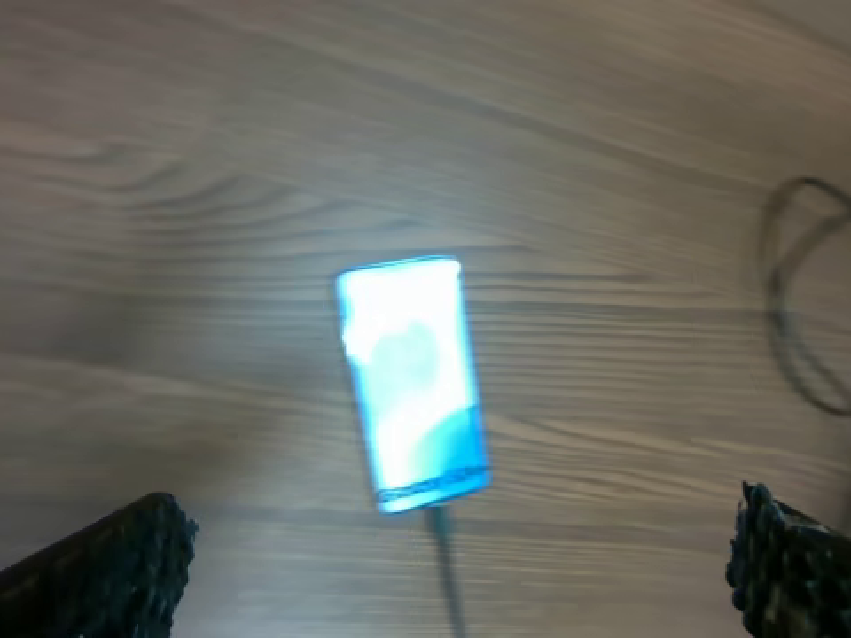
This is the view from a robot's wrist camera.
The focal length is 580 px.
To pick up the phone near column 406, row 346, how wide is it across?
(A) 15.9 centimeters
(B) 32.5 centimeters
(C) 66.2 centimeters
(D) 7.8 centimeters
D
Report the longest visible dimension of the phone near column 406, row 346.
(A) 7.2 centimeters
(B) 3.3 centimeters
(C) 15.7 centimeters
C
